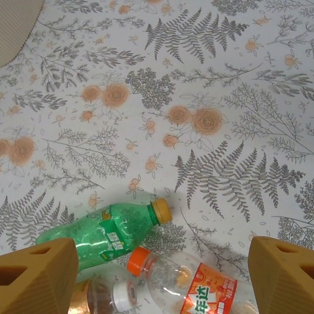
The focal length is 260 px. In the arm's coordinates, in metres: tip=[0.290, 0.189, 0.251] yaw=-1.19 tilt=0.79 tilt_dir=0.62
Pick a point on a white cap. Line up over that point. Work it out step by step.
White cap: pixel (123, 296)
Spot straight below the gripper: (206, 240)
Offset right in the image ≈ -0.089 m
Offset up in the image ≈ -0.057 m
Image right, in the arm's axes = (cos(yaw), sin(yaw)) = (cos(-1.19), sin(-1.19)) = (0.372, -0.928)
Image up, in the arm's axes = (-sin(yaw), cos(yaw)) = (0.928, 0.372)
Move = offset right × image right + offset up × image up = -0.089 × (0.372, -0.928) + (-0.057) × (0.928, 0.372) = (-0.086, 0.061) m
New position = tip + move = (0.290, 0.189) + (-0.086, 0.061) = (0.204, 0.250) m
Length of the move = √((-0.086)² + 0.061²) = 0.105 m
Already lined up (within 0.02 m)? 0.105 ≥ 0.02, so no
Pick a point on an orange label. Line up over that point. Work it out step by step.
Orange label: pixel (193, 287)
Spot straight below the gripper: (206, 240)
Offset right in the image ≈ -0.010 m
Offset up in the image ≈ -0.042 m
Image right, in the arm's axes = (cos(yaw), sin(yaw)) = (cos(-1.19), sin(-1.19)) = (0.372, -0.928)
Image up, in the arm's axes = (-sin(yaw), cos(yaw)) = (0.928, 0.372)
Move = offset right × image right + offset up × image up = -0.010 × (0.372, -0.928) + (-0.042) × (0.928, 0.372) = (-0.043, -0.006) m
New position = tip + move = (0.290, 0.189) + (-0.043, -0.006) = (0.247, 0.183) m
Length of the move = √((-0.043)² + (-0.006)²) = 0.043 m
Already lined up (within 0.02 m)? 0.043 ≥ 0.02, so no
